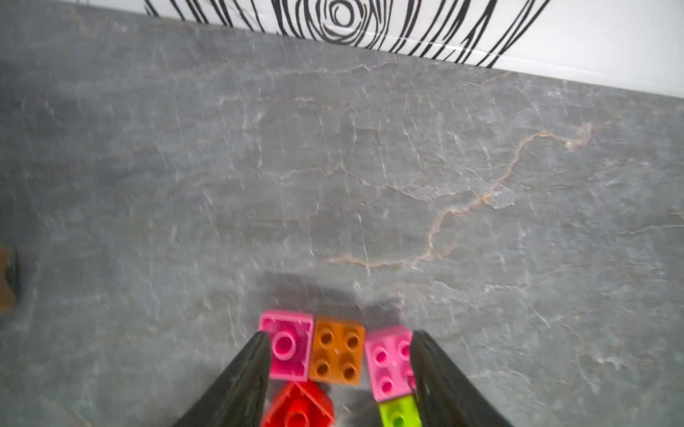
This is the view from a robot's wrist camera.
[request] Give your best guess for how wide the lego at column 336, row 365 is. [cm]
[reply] 3.2
